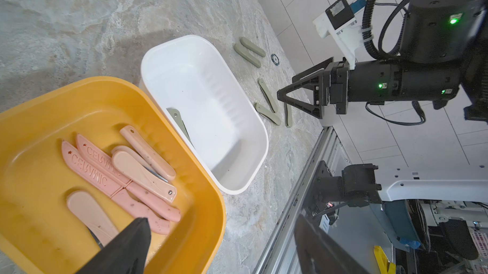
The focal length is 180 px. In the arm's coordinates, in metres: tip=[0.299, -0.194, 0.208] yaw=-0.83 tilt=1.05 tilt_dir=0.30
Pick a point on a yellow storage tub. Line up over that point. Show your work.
Yellow storage tub: at (24, 179)
Going straight down, the gripper lands at: (138, 213)
Error right in the picture ≈ -0.114 m
Error up in the picture ≈ 0.031 m
Picture right, in the arm's axes = (cos(yaw), sin(yaw)) = (cos(-0.83), sin(-0.83)) = (0.675, -0.738)
Picture up, in the arm's axes = (-sin(yaw), cos(yaw)) = (0.738, 0.675)
Move = error right × picture right + error up × picture up = -0.114 × (0.675, -0.738) + 0.031 × (0.738, 0.675) = (-0.054, 0.105) m
New position = tip + move = (0.299, -0.194) + (-0.054, 0.105) = (0.245, -0.089) m
Distance to move = √((-0.054)² + 0.105²) = 0.118 m
Lined up before moving (within 0.02 m)? 0.118 ≥ 0.02, so no
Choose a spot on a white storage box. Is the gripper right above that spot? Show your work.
White storage box: at (188, 80)
Going straight down, the gripper lands at: (138, 213)
Error right in the picture ≈ 0.051 m
Error up in the picture ≈ 0.214 m
Picture right, in the arm's axes = (cos(yaw), sin(yaw)) = (cos(-0.83), sin(-0.83)) = (0.675, -0.738)
Picture up, in the arm's axes = (-sin(yaw), cos(yaw)) = (0.738, 0.675)
Move = error right × picture right + error up × picture up = 0.051 × (0.675, -0.738) + 0.214 × (0.738, 0.675) = (0.192, 0.107) m
New position = tip + move = (0.299, -0.194) + (0.192, 0.107) = (0.491, -0.087) m
Distance to move = √(0.192² + 0.107²) = 0.220 m
Lined up (within 0.02 m)? 0.220 ≥ 0.02, so no
